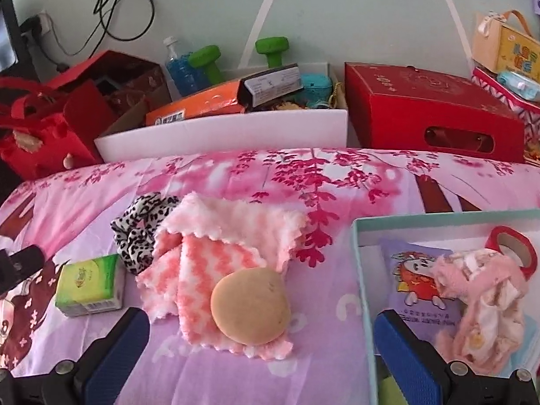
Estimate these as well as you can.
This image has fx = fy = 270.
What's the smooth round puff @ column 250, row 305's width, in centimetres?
4.8 centimetres
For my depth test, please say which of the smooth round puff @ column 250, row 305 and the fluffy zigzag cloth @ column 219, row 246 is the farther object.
The fluffy zigzag cloth
